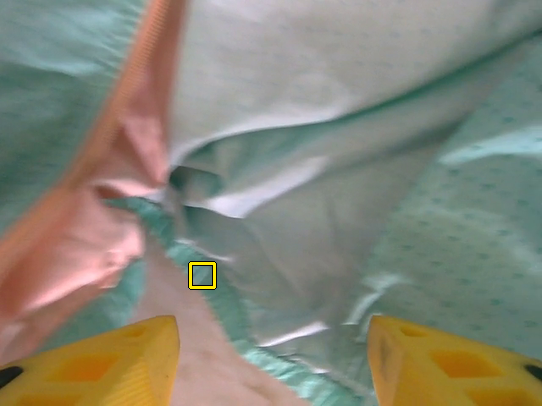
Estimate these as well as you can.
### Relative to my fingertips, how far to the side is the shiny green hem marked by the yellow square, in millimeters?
left: 41 mm

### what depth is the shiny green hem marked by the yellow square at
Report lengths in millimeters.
198 mm

